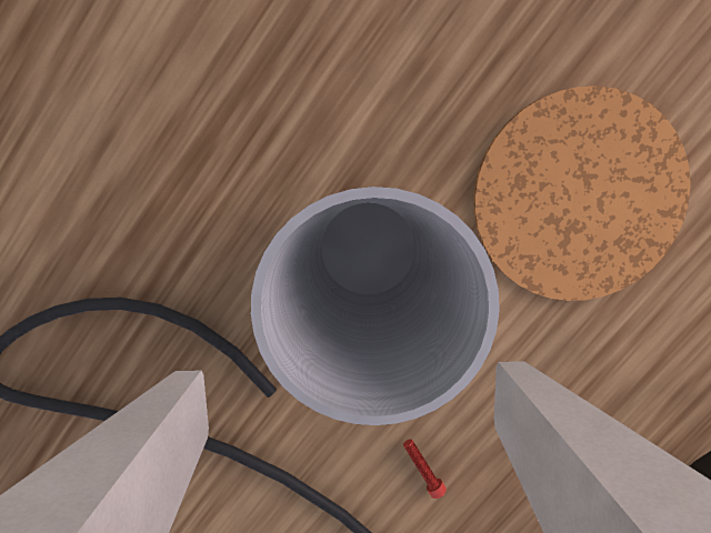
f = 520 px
> i need the depth for the cup @ [374, 305]
In centimetres, please. Roughly is fine. Say it as you would aloud.
Twenty-four centimetres.
> Please give distance of the bolt @ [424, 470] from the spot at [258, 468]. In centimetres, please. Roughly is fine. Say it as you would aloud.
Nine centimetres.
> In this picture, how far from the camera is the spot at [258, 468] in centimetres? Roughly is fine. Say it as you would aloud.
Twenty-seven centimetres.
> What's the distance between the spot at [303, 38] and the spot at [394, 291] in centimetres? Roughly is fine. Say it as you would aloud.
Twelve centimetres.
> What's the camera depth reading for the bolt @ [424, 470] in centimetres? Roughly is fine. Say it as you would aloud.
Twenty-seven centimetres.
